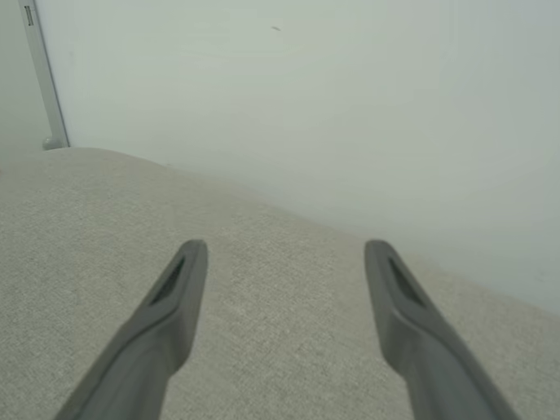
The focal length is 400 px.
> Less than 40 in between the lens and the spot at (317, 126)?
Yes.
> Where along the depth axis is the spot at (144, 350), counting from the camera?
~7.3 cm.
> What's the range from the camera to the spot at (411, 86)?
~44.7 cm.
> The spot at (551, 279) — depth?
~42.6 cm.
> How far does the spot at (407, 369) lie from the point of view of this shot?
~7.7 cm.
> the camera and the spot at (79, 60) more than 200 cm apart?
No.
